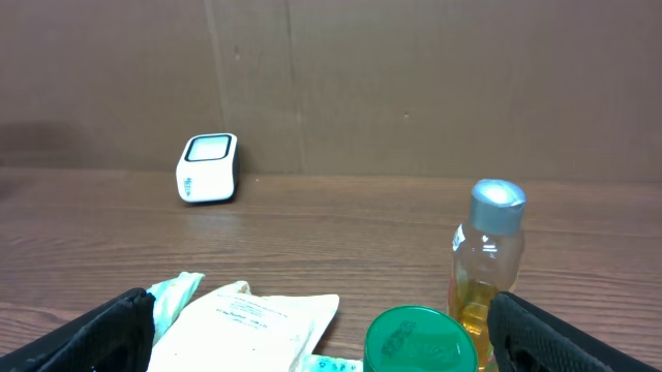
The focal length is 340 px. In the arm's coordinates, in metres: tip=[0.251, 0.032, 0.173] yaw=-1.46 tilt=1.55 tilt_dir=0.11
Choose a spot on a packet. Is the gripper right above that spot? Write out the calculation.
Packet: at (238, 332)
Where the gripper would land: below the image
Offset right in the image ≈ -0.080 m
Offset up in the image ≈ 0.120 m
Image right, in the arm's axes = (cos(yaw), sin(yaw)) = (cos(-1.46), sin(-1.46)) = (0.111, -0.994)
Image up, in the arm's axes = (-sin(yaw), cos(yaw)) = (0.994, 0.111)
Move = offset right × image right + offset up × image up = -0.080 × (0.111, -0.994) + 0.120 × (0.994, 0.111) = (0.110, 0.093) m
New position = tip + move = (0.251, 0.032) + (0.110, 0.093) = (0.361, 0.125) m
Distance to move = √(0.110² + 0.093²) = 0.144 m
Lined up (within 0.02 m)? 0.144 ≥ 0.02, so no
